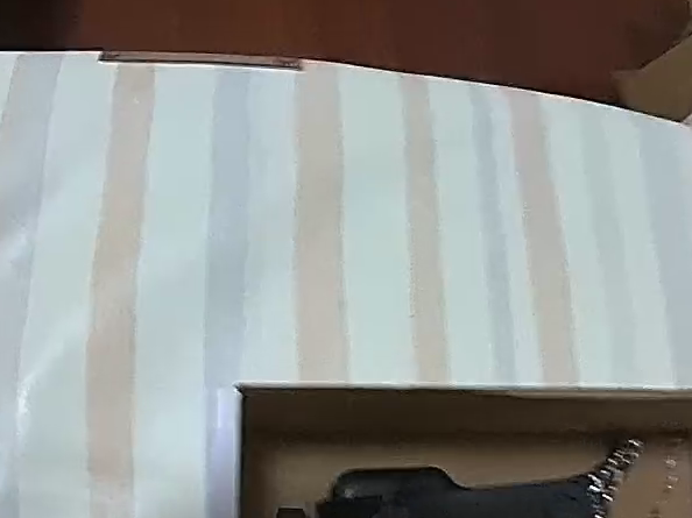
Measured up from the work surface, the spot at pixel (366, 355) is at 0.00 metres.
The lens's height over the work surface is 0.21 metres.
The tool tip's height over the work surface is 0.08 metres.
